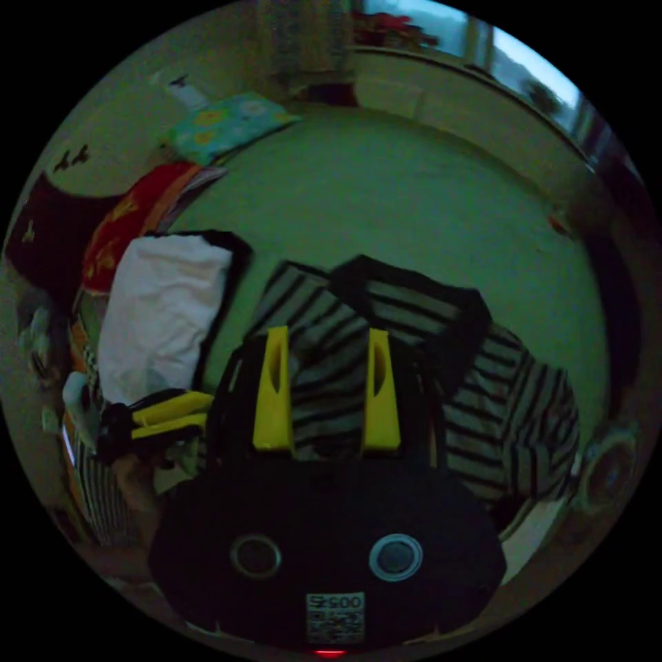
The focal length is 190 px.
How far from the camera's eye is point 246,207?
0.734ft

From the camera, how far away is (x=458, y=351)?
12.9 centimetres

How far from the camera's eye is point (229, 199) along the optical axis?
0.782ft

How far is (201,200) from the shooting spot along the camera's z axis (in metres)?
0.255

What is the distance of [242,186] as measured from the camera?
0.808 feet

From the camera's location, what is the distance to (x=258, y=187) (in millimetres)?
240

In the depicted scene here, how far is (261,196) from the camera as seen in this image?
0.753 feet

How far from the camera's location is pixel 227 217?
222 mm

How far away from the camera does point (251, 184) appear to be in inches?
9.61
